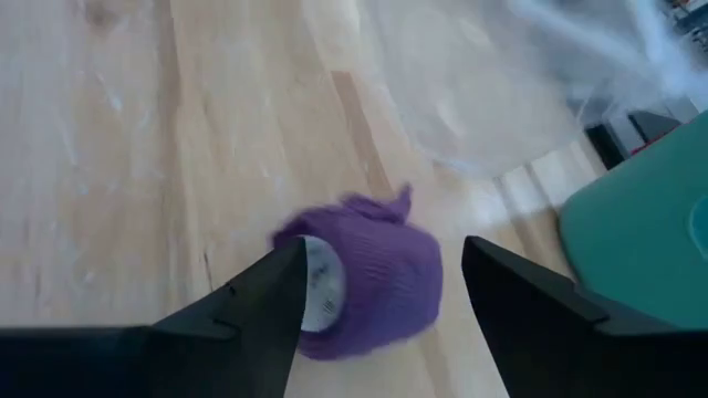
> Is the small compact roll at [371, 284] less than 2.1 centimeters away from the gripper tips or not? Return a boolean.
true
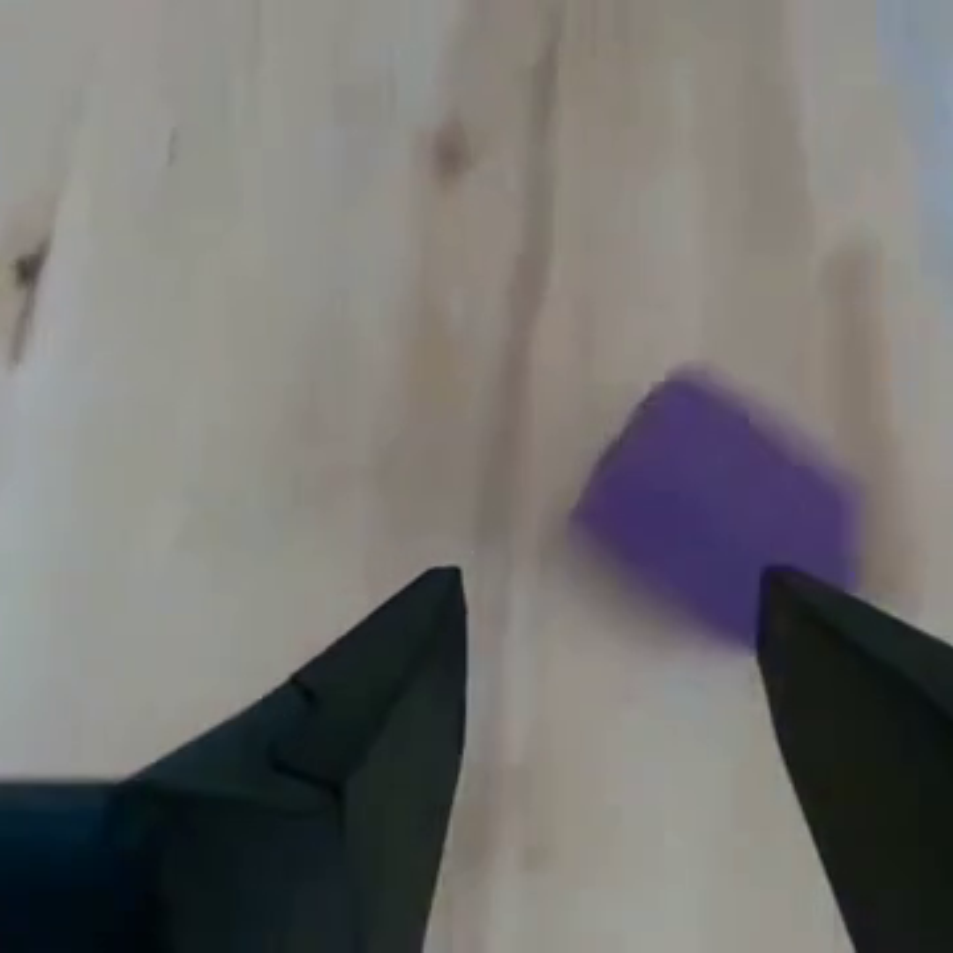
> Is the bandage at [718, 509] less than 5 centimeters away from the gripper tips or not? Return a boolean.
false
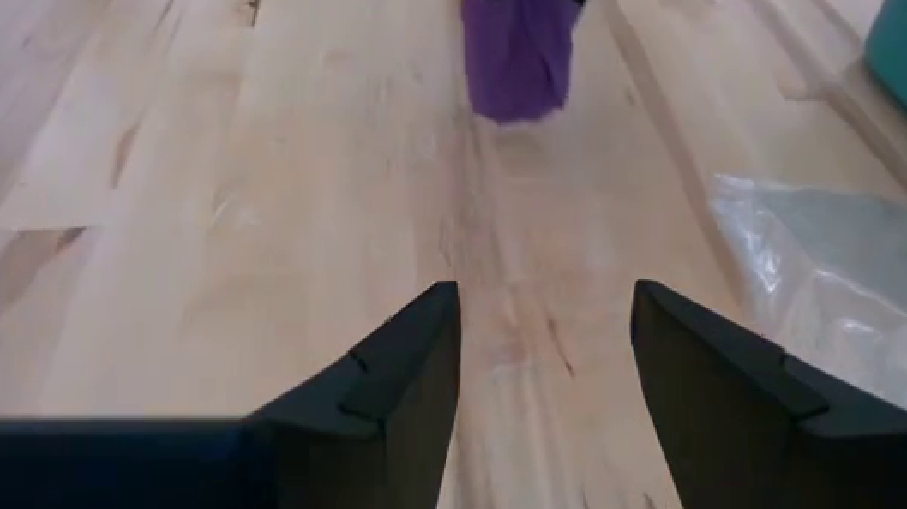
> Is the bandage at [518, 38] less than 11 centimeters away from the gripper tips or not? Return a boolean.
false
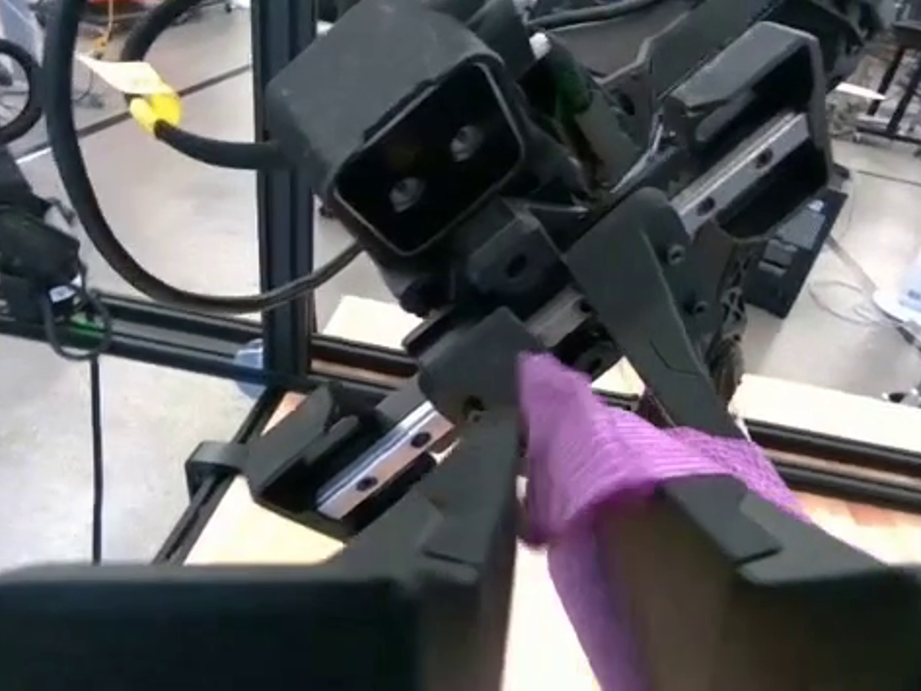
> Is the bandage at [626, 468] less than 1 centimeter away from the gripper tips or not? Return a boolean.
false
